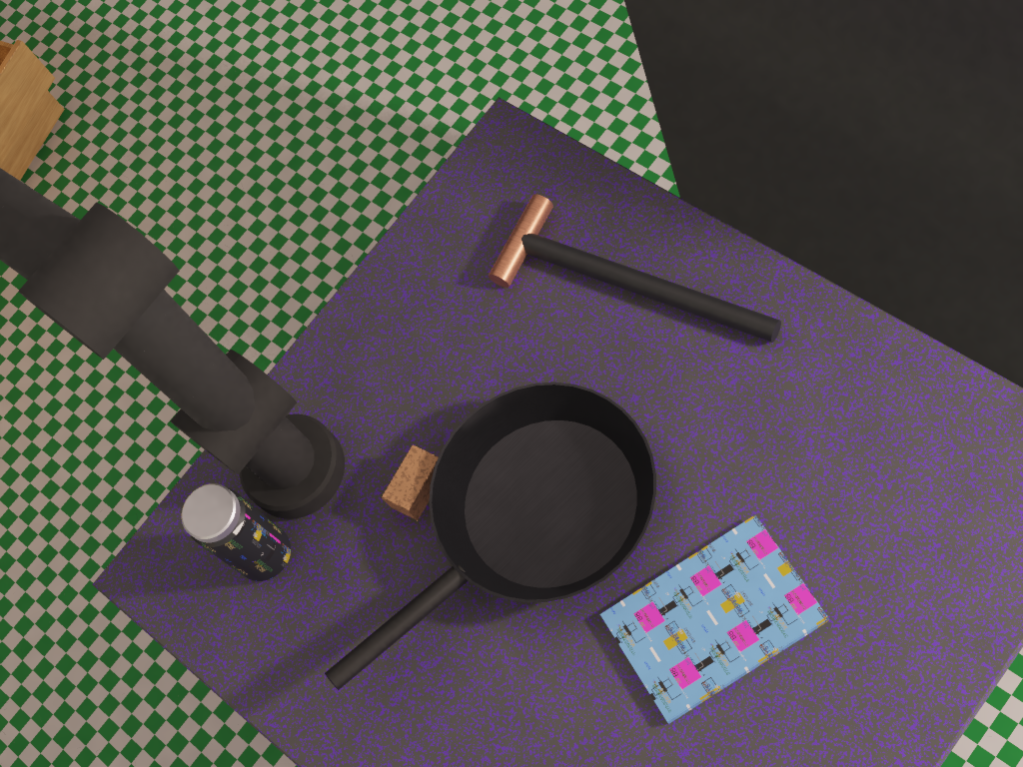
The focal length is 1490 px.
Determine the physical width of the jar at pixel (x=236, y=532). Give it in cm. 6 cm
Depth to the box at pixel (x=412, y=483), please. Give it in cm. 159 cm
